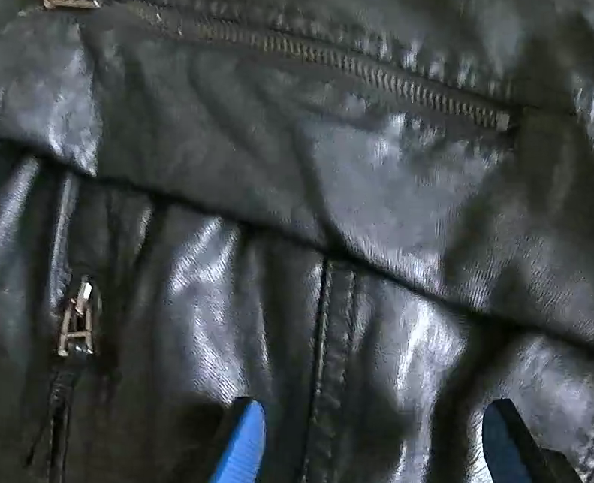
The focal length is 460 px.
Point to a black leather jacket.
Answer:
[375, 245]

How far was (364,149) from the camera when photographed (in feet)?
0.433

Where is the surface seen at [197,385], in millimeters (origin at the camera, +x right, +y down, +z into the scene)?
(-30, 41, 127)

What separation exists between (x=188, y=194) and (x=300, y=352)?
0.196 ft

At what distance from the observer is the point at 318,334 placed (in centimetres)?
12.4

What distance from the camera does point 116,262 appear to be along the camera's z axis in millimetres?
143

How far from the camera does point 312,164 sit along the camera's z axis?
0.438 feet

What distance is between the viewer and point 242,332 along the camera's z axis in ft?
0.431

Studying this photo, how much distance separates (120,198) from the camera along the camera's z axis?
0.492 ft

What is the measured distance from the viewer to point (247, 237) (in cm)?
14.0

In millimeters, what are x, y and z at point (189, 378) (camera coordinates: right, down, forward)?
(-32, 39, 128)

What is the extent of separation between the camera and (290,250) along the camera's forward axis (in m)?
0.134

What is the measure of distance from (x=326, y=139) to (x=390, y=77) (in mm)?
28

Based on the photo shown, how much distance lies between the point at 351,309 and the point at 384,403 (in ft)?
0.089

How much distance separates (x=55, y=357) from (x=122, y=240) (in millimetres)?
46
